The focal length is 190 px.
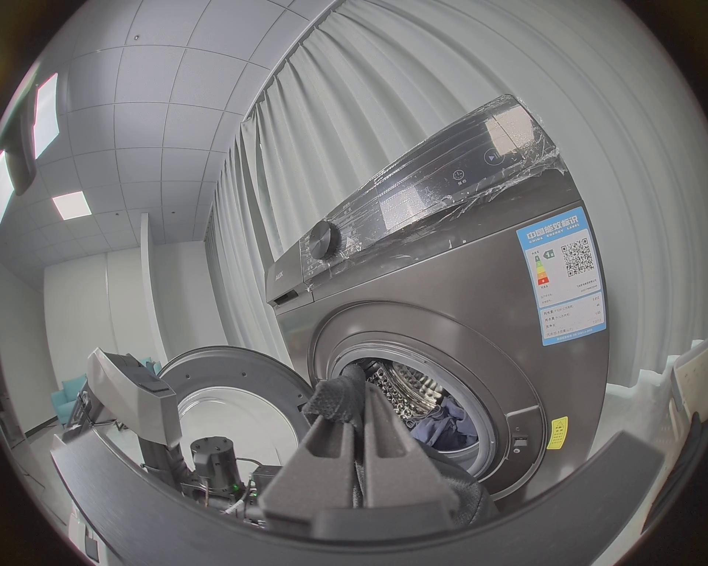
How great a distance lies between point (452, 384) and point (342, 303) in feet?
0.609

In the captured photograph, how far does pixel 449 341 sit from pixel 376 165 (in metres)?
0.858

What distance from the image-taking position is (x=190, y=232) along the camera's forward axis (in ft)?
10.306

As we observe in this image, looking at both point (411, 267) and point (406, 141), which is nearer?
point (411, 267)

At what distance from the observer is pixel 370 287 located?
24.8 cm

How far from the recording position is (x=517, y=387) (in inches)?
5.85

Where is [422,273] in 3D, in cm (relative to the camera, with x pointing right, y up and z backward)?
(7.2, 1.0, -19.8)

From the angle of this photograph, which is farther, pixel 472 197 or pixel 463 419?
pixel 463 419

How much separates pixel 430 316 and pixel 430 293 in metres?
0.030

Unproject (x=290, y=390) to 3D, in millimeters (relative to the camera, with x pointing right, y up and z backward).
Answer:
(-137, -233, -367)

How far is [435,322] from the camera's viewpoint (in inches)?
8.09

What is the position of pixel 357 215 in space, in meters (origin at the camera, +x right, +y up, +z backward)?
(0.004, 0.088, -0.241)

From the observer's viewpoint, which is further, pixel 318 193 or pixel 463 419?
pixel 318 193

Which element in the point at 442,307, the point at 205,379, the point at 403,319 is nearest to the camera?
the point at 442,307

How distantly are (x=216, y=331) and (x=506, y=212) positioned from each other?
4111mm

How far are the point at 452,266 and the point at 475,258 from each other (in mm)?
24

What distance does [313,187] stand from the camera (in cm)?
104.1

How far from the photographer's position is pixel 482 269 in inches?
6.20

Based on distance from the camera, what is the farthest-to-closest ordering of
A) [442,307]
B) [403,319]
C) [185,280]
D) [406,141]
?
[185,280] → [406,141] → [403,319] → [442,307]

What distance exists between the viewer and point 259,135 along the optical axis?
142.0cm

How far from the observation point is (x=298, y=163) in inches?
43.75

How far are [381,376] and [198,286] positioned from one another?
13.014ft

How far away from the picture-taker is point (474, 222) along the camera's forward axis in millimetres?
153
